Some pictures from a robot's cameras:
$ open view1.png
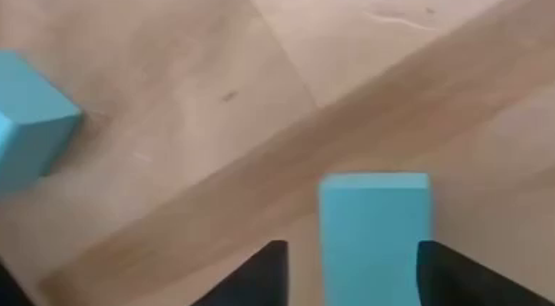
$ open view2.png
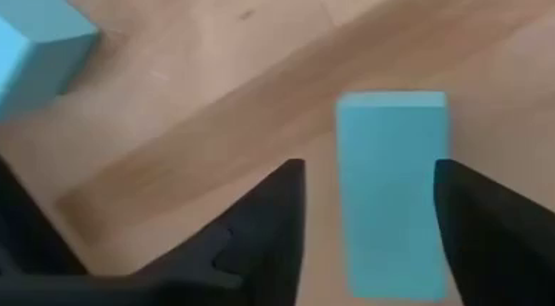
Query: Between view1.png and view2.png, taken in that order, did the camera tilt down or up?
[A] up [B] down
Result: B
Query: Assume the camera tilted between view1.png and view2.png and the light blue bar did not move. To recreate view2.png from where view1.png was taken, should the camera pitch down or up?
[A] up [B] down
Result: B
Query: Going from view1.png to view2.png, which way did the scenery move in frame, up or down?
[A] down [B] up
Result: B
